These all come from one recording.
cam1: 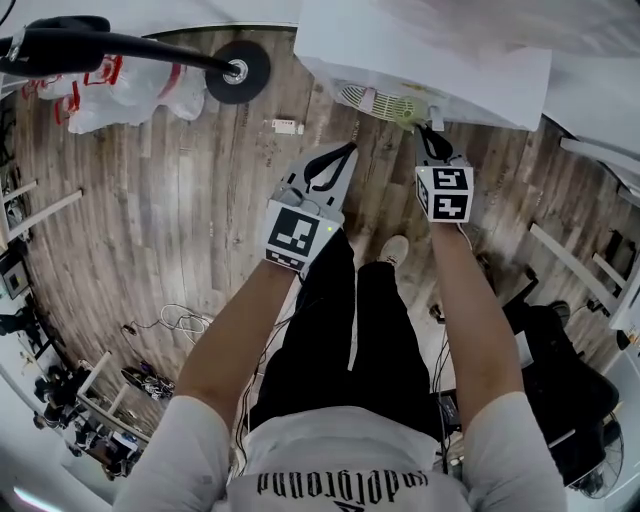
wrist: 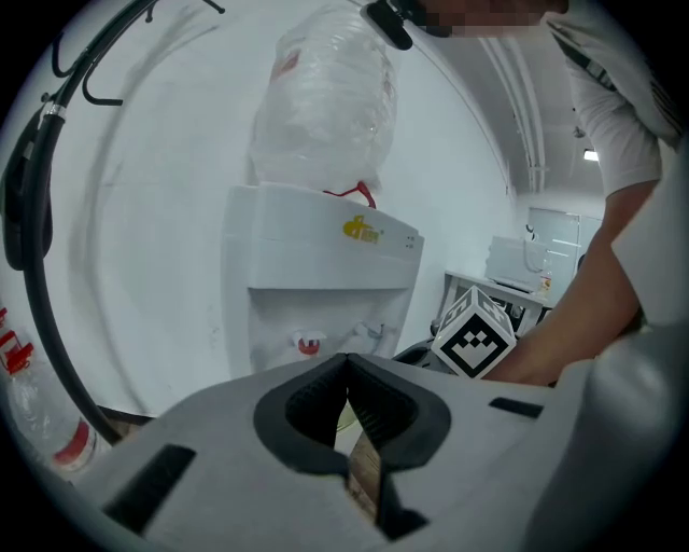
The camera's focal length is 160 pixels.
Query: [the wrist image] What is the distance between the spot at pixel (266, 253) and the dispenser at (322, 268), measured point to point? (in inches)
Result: 2.5 in
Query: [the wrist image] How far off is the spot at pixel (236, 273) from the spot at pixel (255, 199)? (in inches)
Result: 3.0 in
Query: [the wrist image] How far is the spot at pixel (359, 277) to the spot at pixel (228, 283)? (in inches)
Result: 6.1 in
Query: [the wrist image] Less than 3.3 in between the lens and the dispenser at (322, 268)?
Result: no
